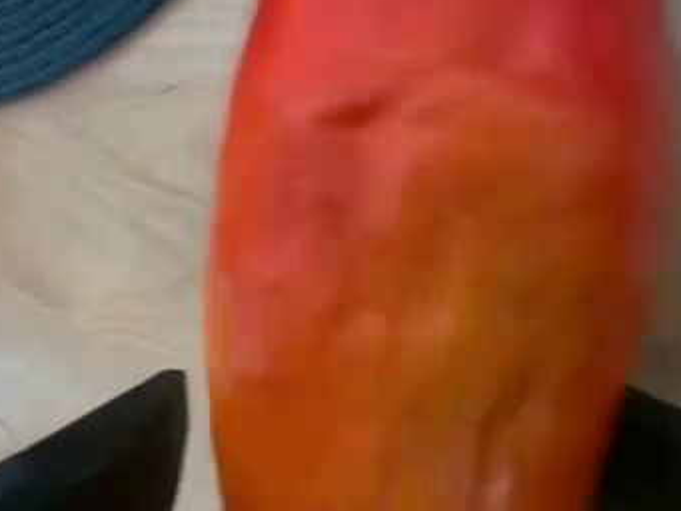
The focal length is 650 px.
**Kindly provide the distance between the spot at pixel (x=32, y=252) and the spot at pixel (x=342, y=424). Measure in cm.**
15.4

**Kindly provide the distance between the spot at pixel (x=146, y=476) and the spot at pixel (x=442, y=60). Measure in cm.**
6.4

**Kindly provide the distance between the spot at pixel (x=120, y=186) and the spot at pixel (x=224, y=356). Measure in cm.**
10.5

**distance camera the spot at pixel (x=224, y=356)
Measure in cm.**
7.8

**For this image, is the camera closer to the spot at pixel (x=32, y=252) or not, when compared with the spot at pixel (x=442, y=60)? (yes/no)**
no

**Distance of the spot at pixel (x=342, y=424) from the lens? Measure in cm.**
7.2

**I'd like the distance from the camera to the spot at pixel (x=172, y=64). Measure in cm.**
15.7

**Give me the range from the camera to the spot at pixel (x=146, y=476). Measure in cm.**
8.3

